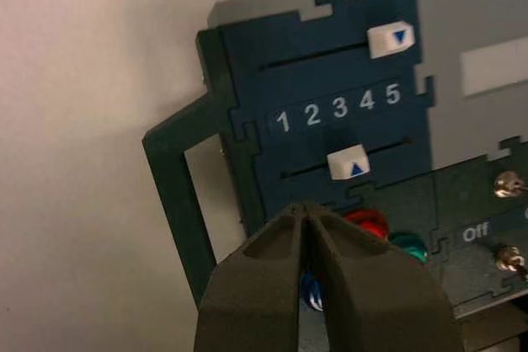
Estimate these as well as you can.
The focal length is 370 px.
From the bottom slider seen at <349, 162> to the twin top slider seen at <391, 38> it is 6.0 centimeters.
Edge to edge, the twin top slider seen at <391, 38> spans 2.0 centimeters.
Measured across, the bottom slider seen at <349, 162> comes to 1.9 centimeters.
